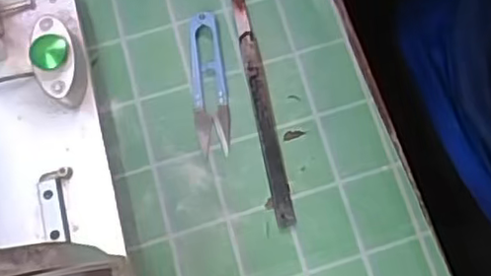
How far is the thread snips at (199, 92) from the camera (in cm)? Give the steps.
Edge pixels: (212, 12), (225, 156)
Physical span ≈ 10.1 cm
Apparent span = √((225 - 212)² + (156 - 12)²) = 145 px
Focal length ≈ 610 px
Depth = focal length × physical span / apparent span = 610 × 10.1 / 145 = 42.5 cm
